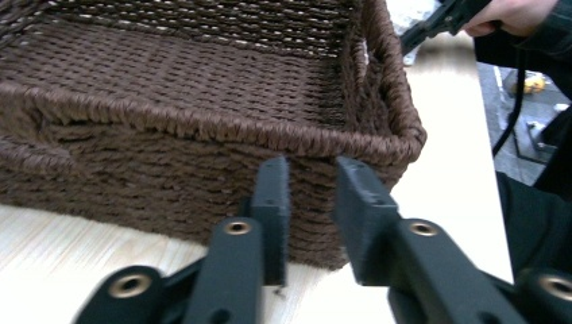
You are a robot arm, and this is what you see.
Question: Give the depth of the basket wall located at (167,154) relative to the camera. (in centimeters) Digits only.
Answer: 14.2

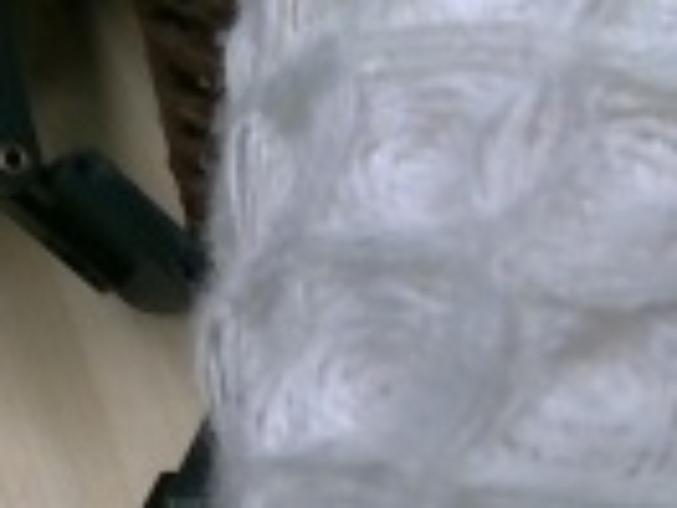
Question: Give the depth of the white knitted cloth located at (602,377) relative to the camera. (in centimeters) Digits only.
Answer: 6.2

